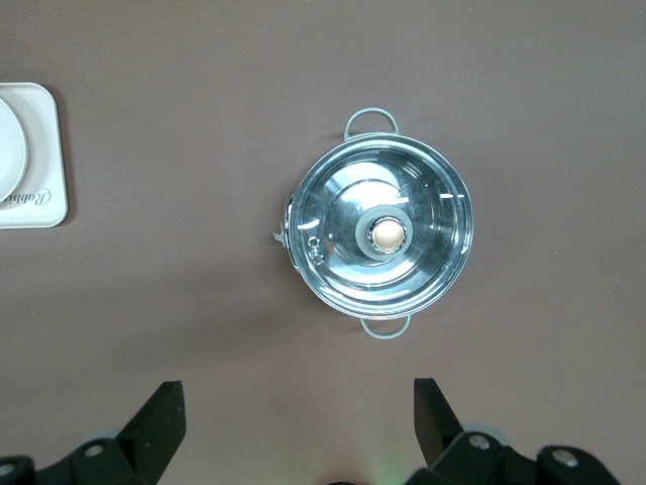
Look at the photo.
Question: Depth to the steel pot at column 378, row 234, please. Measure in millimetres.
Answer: From the look of it, the steel pot at column 378, row 234 is 457 millimetres from the camera.

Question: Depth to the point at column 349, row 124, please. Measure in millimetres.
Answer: From the look of it, the point at column 349, row 124 is 585 millimetres from the camera.

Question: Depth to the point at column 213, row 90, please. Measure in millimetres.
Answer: From the look of it, the point at column 213, row 90 is 605 millimetres from the camera.

